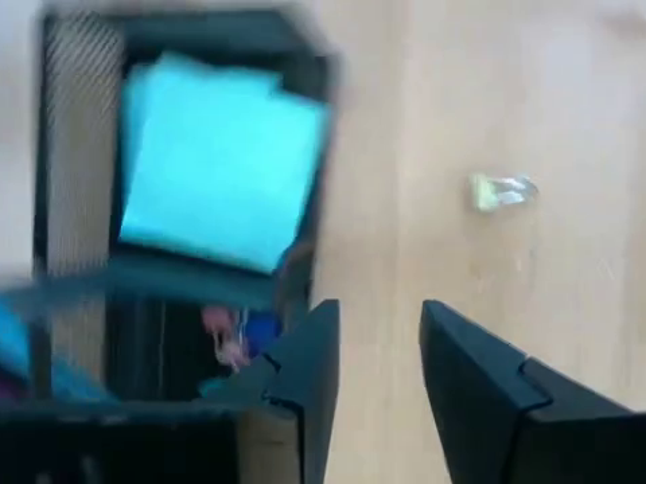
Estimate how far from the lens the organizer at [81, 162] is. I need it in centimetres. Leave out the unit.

21.4

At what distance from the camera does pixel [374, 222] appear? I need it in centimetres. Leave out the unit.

20.1

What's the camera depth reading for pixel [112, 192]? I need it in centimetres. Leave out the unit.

21.2

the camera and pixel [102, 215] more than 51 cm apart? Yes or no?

No

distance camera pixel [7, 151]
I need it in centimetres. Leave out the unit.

24.0

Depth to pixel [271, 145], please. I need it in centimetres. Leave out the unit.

19.7

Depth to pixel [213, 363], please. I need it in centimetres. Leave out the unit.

21.6

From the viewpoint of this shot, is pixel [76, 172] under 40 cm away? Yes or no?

Yes

